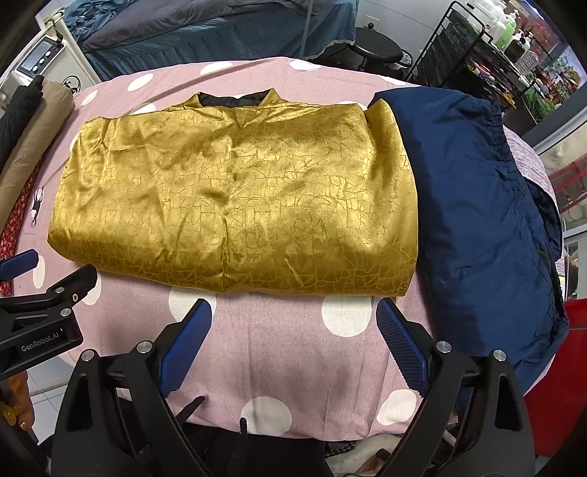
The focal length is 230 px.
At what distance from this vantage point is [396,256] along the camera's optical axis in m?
0.23

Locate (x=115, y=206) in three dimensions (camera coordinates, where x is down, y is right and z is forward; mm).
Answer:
(-43, -219, 222)

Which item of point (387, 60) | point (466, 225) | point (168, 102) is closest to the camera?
point (466, 225)

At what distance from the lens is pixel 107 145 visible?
0.808ft

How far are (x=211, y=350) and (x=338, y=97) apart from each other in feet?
1.55

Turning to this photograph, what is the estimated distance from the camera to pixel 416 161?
0.836ft

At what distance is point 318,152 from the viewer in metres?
0.24

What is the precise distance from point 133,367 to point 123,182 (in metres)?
0.27

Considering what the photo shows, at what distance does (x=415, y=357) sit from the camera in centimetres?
6.9

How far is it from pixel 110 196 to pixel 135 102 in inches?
11.58

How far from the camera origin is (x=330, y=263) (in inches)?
9.06

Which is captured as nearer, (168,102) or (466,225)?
(466,225)

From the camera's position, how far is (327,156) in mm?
240

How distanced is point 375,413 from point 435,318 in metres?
0.17

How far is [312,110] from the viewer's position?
27.6 cm

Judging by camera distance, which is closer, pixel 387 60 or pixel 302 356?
pixel 302 356

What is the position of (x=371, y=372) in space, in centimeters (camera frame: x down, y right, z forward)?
(18.5, 11.5, 26.3)
